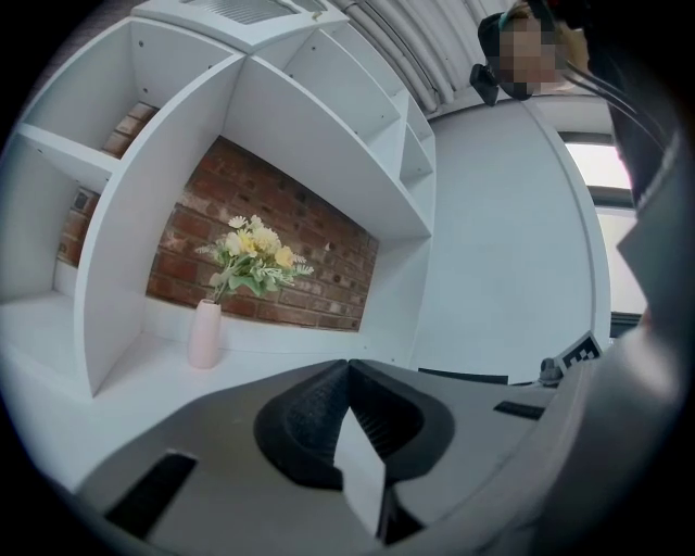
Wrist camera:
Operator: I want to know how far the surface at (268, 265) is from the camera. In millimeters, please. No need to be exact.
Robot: 273mm.
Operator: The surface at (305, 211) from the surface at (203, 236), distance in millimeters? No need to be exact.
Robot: 334mm.
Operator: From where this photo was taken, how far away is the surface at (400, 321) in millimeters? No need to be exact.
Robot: 556mm.
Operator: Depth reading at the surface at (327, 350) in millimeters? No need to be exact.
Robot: 532mm.
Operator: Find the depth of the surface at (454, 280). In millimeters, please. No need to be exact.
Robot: 740mm.
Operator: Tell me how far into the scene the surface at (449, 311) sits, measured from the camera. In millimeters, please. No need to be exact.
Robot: 719mm.
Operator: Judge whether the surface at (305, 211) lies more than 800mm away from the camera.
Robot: Nope.
